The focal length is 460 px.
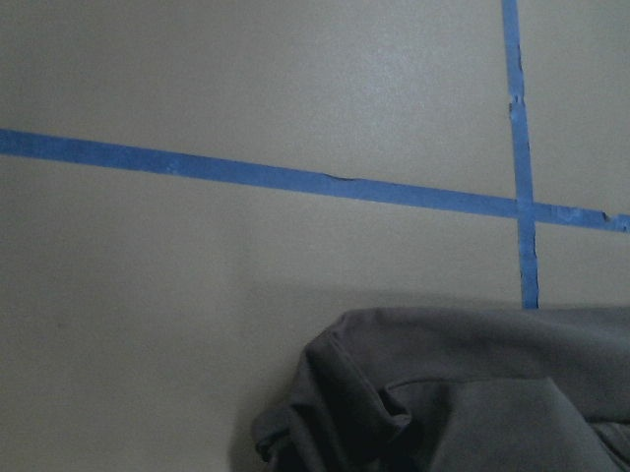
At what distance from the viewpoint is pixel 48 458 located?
0.517 ft

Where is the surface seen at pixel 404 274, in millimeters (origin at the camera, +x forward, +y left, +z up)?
(205, -40, -16)

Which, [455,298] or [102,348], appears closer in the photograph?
[102,348]

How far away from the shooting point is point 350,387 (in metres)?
0.180

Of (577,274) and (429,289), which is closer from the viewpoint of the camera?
(429,289)

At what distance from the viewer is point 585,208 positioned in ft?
0.780

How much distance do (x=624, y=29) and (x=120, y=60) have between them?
11.21 inches

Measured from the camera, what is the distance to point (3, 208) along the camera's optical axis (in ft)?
0.557

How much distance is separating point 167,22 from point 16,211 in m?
0.102

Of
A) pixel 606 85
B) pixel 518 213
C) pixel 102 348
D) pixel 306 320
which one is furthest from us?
pixel 606 85

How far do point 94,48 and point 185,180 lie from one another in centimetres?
6.8

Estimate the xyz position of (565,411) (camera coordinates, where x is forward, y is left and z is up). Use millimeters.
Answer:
(197, -108, -75)

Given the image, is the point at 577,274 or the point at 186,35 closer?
the point at 186,35

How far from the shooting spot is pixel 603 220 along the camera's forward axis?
23.9 cm

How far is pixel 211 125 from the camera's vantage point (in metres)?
0.196

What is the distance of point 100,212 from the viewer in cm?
17.8

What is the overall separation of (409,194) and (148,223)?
11.5cm

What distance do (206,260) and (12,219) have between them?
0.236ft

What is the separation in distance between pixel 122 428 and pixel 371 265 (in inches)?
4.57

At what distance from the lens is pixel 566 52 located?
257 mm

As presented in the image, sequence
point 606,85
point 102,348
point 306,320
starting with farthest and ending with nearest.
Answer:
1. point 606,85
2. point 306,320
3. point 102,348

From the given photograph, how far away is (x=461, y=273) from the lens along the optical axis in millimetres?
212

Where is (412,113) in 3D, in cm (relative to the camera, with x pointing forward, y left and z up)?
(22.3, -4.7, 6.1)
